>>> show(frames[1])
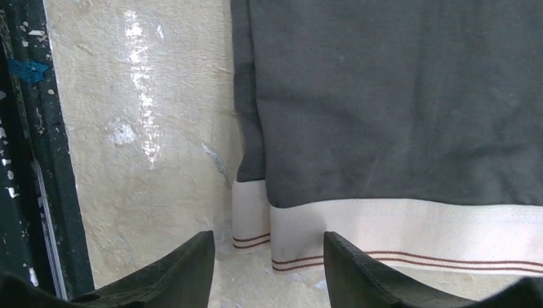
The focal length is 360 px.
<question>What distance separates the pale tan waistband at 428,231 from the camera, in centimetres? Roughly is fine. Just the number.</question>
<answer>16</answer>
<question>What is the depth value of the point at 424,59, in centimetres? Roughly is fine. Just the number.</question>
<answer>14</answer>
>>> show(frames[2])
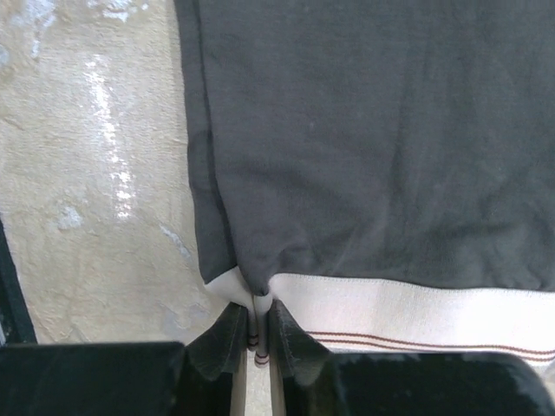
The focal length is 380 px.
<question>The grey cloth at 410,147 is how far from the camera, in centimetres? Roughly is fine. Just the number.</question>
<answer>14</answer>
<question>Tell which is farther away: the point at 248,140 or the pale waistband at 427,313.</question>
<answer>pale waistband at 427,313</answer>
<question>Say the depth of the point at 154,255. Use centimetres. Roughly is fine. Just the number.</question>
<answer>14</answer>
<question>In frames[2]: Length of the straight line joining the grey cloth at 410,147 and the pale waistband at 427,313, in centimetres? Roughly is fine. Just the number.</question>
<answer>8</answer>
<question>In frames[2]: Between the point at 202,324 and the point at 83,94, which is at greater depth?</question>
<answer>point at 202,324</answer>
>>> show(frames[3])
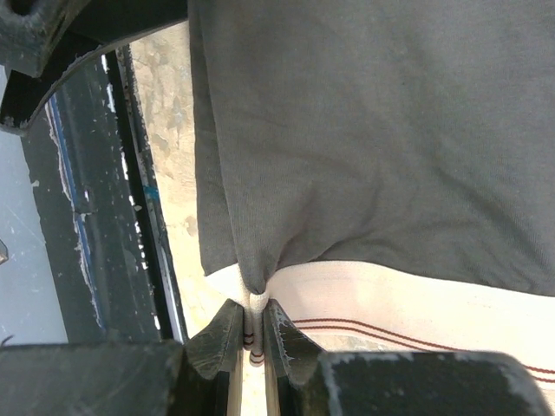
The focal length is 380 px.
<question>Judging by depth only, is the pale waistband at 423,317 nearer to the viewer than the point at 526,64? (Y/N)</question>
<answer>N</answer>
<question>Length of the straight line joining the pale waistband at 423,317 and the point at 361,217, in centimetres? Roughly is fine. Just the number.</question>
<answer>6</answer>
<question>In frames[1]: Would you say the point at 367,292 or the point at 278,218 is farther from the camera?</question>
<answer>point at 278,218</answer>
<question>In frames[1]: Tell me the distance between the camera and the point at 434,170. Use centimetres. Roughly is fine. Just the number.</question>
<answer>15</answer>
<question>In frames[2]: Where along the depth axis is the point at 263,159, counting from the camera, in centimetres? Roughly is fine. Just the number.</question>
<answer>13</answer>
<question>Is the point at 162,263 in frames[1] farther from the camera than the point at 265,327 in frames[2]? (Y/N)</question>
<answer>N</answer>
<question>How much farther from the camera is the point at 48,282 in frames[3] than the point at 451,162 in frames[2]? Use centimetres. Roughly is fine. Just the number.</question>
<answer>17</answer>
